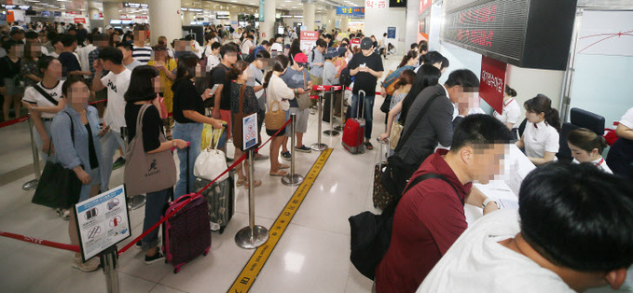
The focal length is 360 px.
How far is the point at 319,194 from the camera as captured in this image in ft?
15.7

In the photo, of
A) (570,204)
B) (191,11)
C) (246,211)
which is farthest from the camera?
(191,11)

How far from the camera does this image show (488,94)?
9.61 feet

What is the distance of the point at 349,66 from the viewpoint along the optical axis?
7.14 m

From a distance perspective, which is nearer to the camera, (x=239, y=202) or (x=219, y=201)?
(x=219, y=201)

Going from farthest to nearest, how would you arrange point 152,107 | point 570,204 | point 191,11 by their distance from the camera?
1. point 191,11
2. point 152,107
3. point 570,204

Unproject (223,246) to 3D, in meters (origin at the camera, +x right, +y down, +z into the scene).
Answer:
(-0.92, 0.98, 3.55)

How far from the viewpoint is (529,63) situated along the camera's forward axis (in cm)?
207

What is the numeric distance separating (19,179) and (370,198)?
4757 millimetres

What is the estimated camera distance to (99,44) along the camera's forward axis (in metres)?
6.33

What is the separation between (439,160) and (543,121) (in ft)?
9.00

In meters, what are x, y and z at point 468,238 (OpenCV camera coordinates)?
(0.44, 0.27, 1.05)

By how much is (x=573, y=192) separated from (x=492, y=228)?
0.25 meters

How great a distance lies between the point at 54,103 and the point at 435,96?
12.5ft

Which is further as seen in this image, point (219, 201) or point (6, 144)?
point (6, 144)

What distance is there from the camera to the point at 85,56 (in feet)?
26.8

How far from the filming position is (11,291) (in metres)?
2.88

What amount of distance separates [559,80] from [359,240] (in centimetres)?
486

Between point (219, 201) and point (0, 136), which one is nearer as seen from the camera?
point (219, 201)

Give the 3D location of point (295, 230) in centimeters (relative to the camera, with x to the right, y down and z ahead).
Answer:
(-22, 90, 389)

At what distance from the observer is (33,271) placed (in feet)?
10.3

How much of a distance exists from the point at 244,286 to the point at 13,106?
9216 mm

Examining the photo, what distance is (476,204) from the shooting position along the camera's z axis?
2.34 metres
